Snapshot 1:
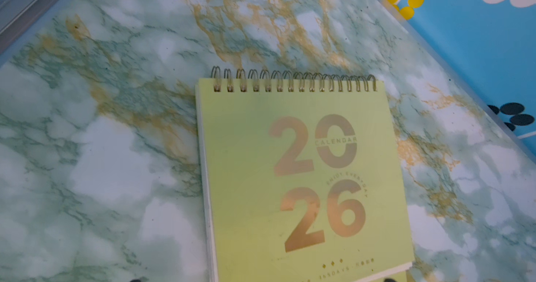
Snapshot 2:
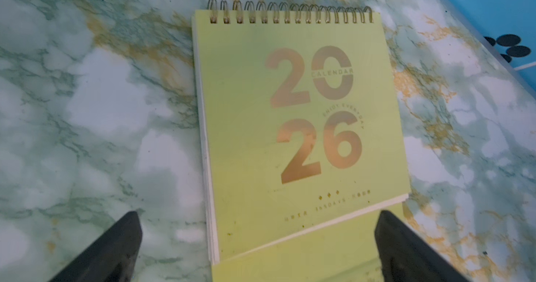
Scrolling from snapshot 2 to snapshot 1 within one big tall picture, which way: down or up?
up
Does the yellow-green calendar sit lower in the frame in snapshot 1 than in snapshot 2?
yes
